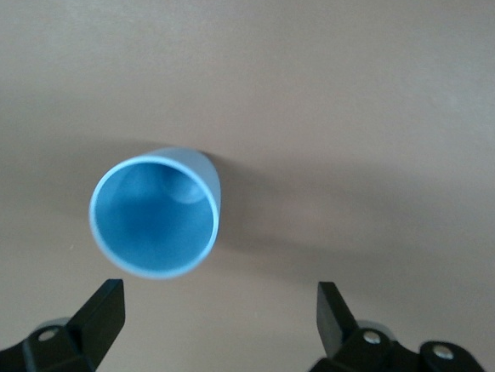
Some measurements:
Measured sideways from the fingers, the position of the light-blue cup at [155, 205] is 6.6cm left.
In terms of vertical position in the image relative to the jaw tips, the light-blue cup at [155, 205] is further up.
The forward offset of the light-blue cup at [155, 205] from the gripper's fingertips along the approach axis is 12.4cm.
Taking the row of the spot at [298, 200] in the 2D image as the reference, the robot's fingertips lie below it.
